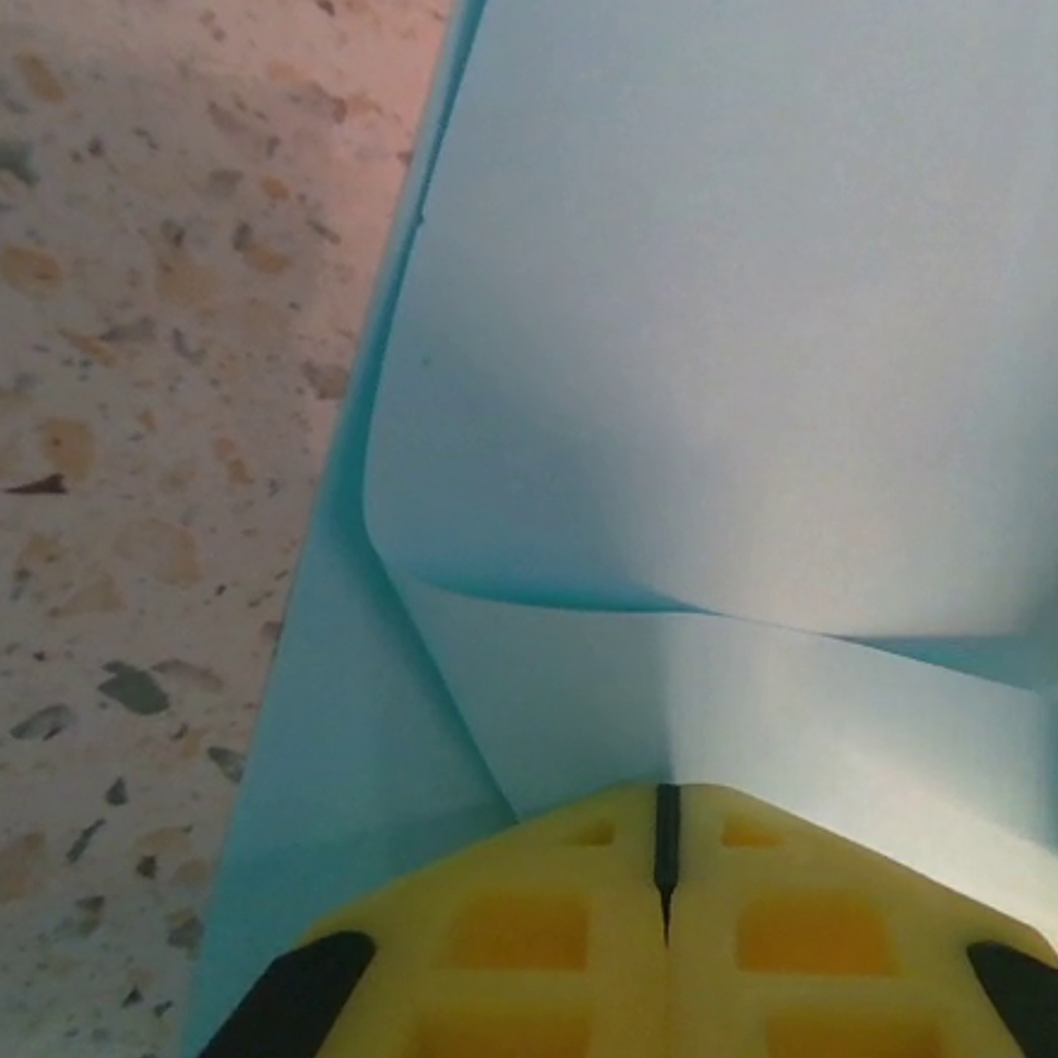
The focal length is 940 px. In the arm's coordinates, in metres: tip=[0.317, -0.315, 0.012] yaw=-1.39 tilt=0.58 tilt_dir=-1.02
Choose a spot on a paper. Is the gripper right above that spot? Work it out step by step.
Paper: at (850, 275)
Going straight down, the gripper lands at: (659, 823)
Gap right in the image ~ 0.021 m
Gap up in the image ~ 0.054 m
Image right, in the arm's axes = (cos(yaw), sin(yaw)) = (cos(-1.39), sin(-1.39)) = (0.180, -0.984)
Image up, in the arm's axes = (-sin(yaw), cos(yaw)) = (0.984, 0.180)
Move = gap right * image right + gap up * image up = 0.021 * (0.180, -0.984) + 0.054 * (0.984, 0.180) = (0.057, -0.011) m
Goal = tip + move = (0.317, -0.315) + (0.057, -0.011) = (0.374, -0.326) m
Length of the move = sqrt(0.057**2 + (-0.011)**2) = 0.058 m
Lined up (within 0.02 m)? 0.058 >= 0.02, so no
